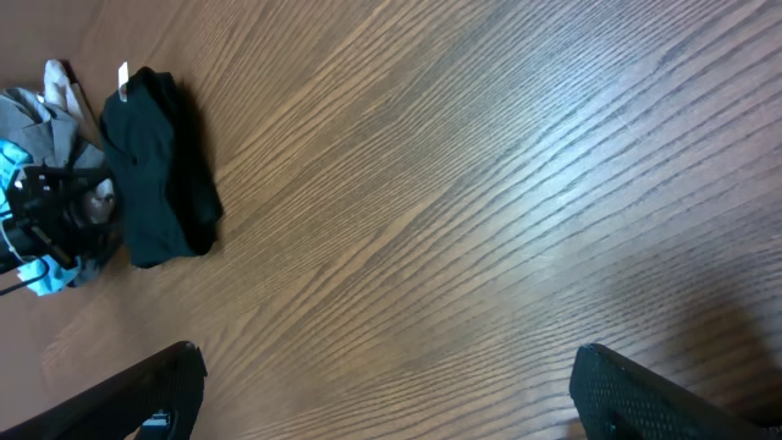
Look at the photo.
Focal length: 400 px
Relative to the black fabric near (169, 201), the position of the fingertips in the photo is lower.
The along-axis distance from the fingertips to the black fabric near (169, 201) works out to 348 millimeters.
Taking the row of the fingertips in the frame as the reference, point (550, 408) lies below it.
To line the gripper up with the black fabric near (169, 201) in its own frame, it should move 254 millimeters to the left and 99 millimeters down.
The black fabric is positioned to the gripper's left.
